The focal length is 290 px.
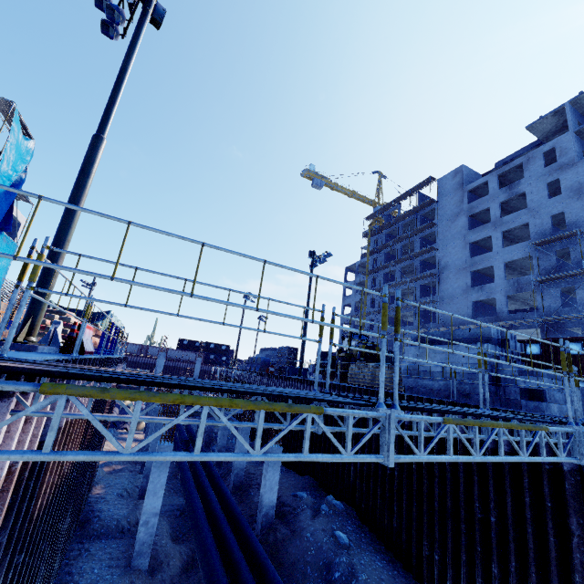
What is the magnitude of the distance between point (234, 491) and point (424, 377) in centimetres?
1316

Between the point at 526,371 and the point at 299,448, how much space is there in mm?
14848

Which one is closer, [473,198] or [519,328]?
[519,328]

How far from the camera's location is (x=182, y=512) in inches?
637

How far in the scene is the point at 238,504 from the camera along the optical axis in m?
16.3

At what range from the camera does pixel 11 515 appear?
387 centimetres

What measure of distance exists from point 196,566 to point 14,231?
1310 inches

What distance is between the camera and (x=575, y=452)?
4.70 meters

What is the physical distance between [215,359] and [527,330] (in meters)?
58.1

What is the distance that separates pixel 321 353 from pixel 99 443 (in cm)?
1950

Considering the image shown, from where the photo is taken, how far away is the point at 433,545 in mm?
10547

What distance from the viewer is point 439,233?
143 feet

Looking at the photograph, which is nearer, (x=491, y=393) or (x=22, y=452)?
(x=22, y=452)

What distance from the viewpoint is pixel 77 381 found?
5.69m

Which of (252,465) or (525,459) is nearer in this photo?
(525,459)

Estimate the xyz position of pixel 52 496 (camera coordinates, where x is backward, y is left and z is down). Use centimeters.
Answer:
(-625, 512, 438)

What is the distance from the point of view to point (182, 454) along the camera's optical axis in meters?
2.31

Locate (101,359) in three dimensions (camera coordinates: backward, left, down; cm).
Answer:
(-796, 519, 183)

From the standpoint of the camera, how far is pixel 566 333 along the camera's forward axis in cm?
2750

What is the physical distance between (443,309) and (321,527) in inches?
1349

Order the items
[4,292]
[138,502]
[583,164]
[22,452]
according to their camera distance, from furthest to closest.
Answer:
[583,164] > [4,292] > [138,502] > [22,452]

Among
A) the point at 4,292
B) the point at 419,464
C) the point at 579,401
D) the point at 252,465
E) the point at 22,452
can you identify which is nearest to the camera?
the point at 22,452

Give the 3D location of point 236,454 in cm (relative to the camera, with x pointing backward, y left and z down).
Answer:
(-248, 47, 138)
